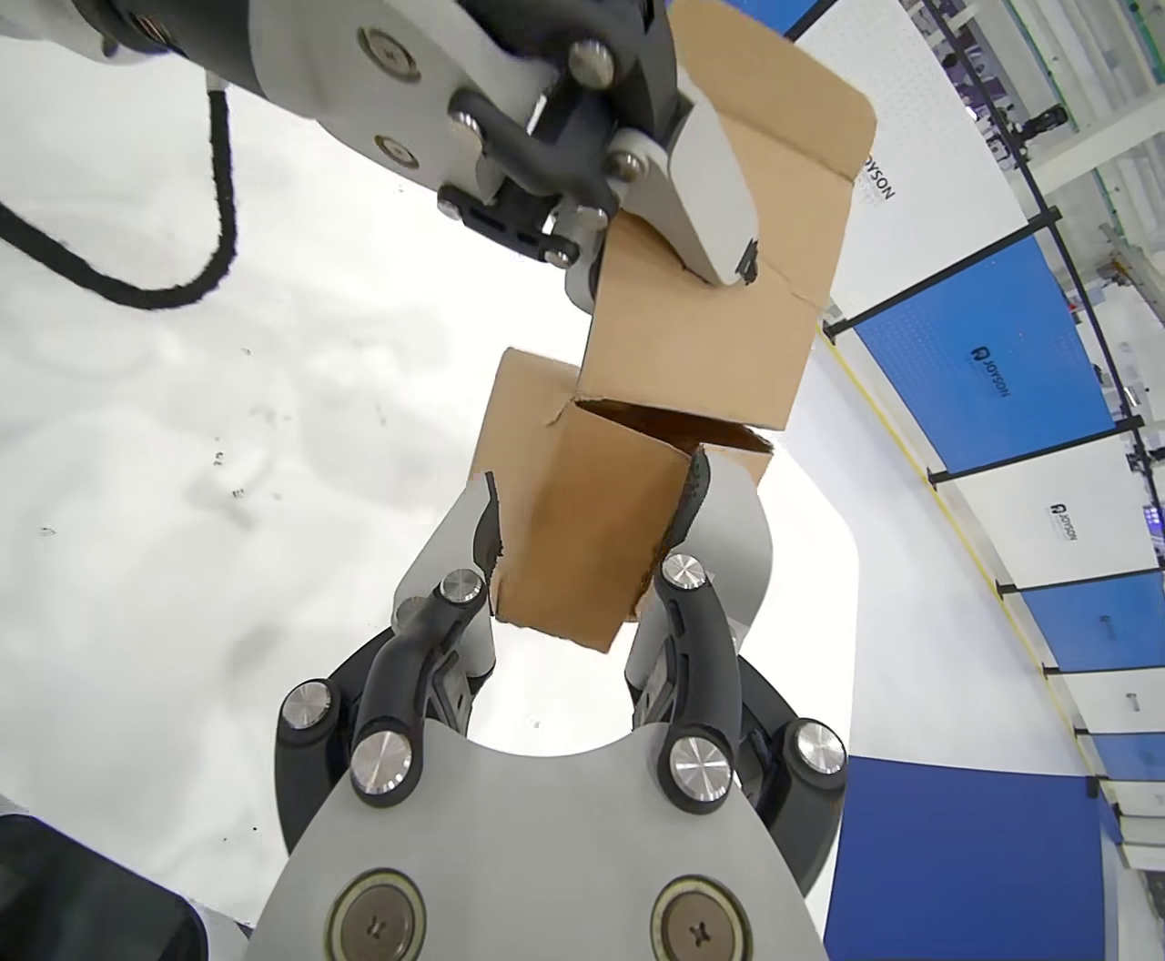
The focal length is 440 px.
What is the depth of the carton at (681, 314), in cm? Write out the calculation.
True size ≈ 18.9 cm
Opposite edges: (532, 627), (805, 55)
Size in the image = sqrt((805 - 532)^2 + (627 - 55)^2) = 634 px
Distance = focal length * true size / size in the image = 440 * 18.9 / 634 = 13.1 cm
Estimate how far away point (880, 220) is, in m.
2.090
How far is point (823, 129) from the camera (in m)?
0.112
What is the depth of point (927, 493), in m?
2.850
